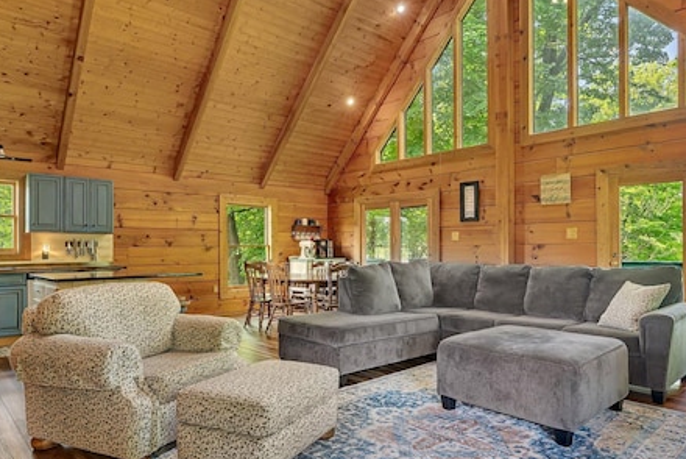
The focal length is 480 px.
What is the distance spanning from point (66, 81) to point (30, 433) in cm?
438

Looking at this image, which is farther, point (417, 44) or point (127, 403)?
point (417, 44)

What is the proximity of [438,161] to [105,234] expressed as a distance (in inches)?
185

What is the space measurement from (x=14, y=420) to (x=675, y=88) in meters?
6.35

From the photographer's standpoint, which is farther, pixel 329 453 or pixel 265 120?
pixel 265 120

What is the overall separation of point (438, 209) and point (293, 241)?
2747mm

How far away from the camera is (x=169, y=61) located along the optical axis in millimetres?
5962

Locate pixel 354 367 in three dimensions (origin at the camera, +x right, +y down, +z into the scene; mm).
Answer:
(97, 1094, 3729)

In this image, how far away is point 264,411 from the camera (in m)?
2.01

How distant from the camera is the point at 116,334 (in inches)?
108

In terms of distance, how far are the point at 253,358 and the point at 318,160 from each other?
456cm

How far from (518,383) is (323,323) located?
66.3 inches

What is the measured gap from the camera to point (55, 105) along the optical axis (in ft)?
19.0

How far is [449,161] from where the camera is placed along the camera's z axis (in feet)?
22.7

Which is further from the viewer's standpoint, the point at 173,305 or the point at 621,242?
the point at 621,242

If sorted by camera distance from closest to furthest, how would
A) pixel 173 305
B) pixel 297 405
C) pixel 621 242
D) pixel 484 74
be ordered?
1. pixel 297 405
2. pixel 173 305
3. pixel 621 242
4. pixel 484 74

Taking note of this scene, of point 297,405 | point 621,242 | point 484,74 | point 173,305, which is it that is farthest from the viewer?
point 484,74

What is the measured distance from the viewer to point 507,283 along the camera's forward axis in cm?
450

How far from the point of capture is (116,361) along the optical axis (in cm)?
227

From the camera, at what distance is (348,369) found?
370 centimetres

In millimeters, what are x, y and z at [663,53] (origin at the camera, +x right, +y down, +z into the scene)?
(3349, -1823, 4956)

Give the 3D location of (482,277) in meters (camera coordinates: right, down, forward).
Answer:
(1.40, 0.48, 4.71)

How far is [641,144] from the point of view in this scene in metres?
5.03
